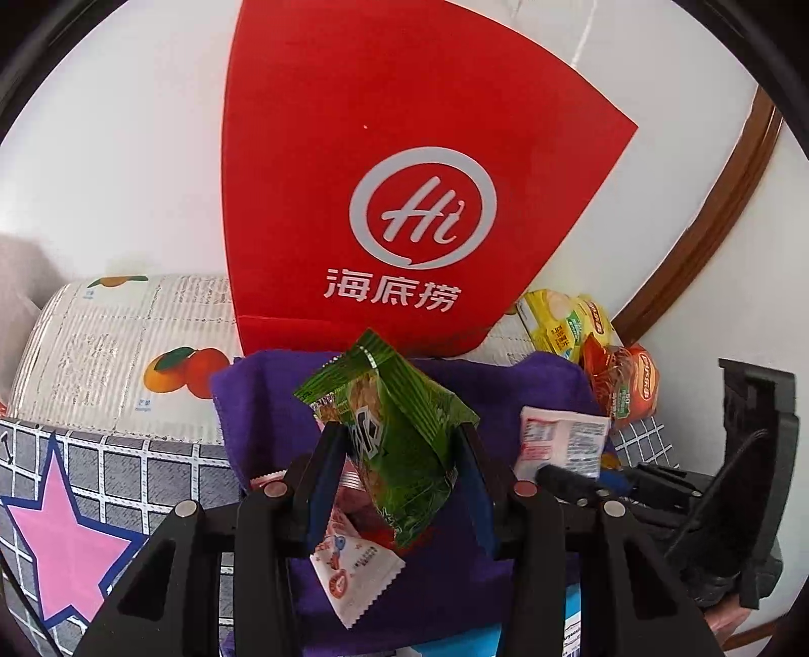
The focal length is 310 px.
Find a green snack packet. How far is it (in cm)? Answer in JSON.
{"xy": [400, 418], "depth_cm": 9.9}
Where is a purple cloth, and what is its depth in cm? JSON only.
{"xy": [450, 589], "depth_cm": 17.7}
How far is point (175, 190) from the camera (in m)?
0.20
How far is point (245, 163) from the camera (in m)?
0.12
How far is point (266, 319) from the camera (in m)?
0.22
